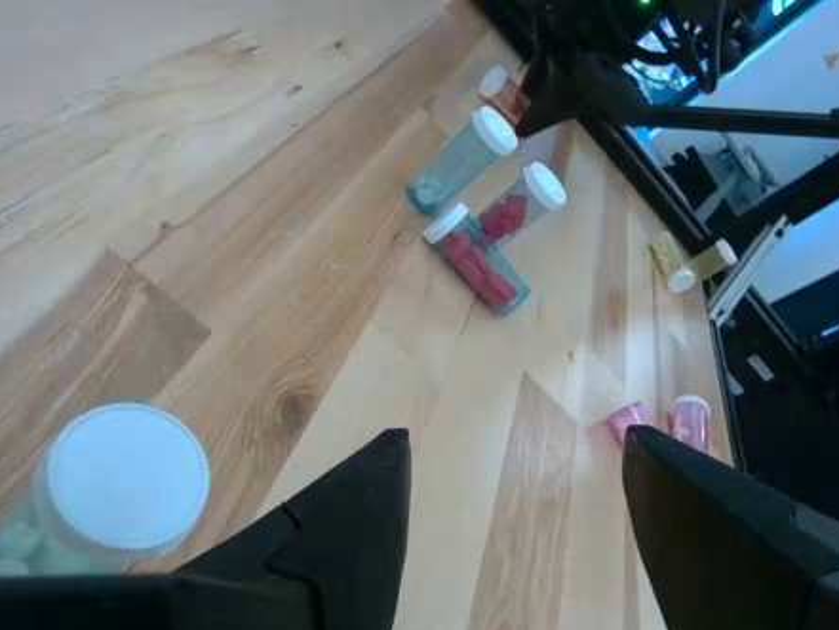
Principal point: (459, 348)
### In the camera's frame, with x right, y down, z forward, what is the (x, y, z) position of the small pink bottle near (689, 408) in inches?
(6.4, 1.6, 17.1)

